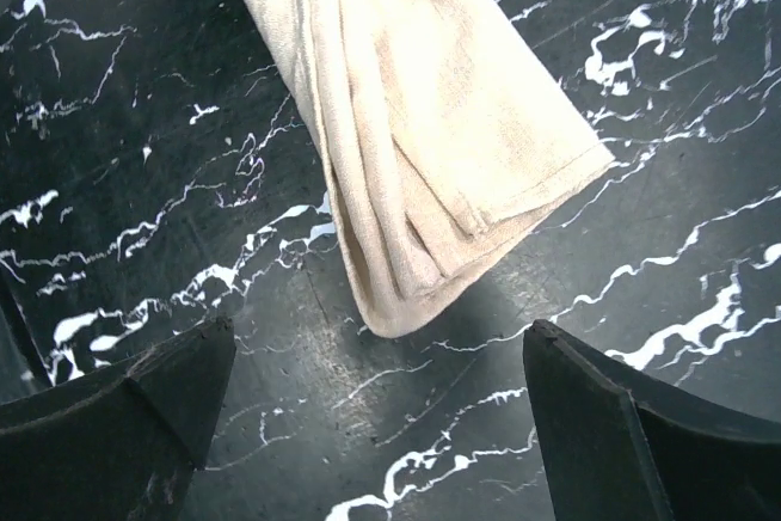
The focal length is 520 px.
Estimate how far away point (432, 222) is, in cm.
23.2
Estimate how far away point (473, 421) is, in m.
0.250
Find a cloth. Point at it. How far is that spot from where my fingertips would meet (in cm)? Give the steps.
Where the fingertips would meet: at (374, 329), depth ~ 14.9 cm
Cloth: at (459, 146), depth ~ 23.4 cm
Ahead = object depth - fingertip depth = 23.4 - 14.9 = 8.5 cm
Right of the fingertips ~ 3.4 cm
Down from the fingertips ~ -7.2 cm
Straight-line distance = sqrt(ahead**2 + right**2 + down**2) = sqrt(8.5**2 + 3.4**2 + (-7.2)**2) = 11.6 cm
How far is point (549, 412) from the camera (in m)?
0.125
